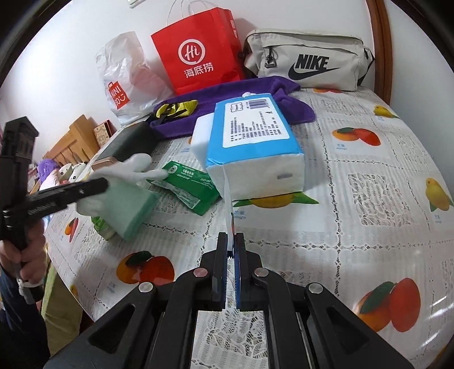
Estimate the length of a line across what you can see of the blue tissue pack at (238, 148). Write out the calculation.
Actual size ~ 8.6 cm
Edges: (206, 152), (297, 141)
Apparent size = sqrt((297 - 206)**2 + (152 - 141)**2) = 92 px
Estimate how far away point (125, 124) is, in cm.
55.1
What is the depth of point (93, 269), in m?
0.17
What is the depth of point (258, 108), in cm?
20.0
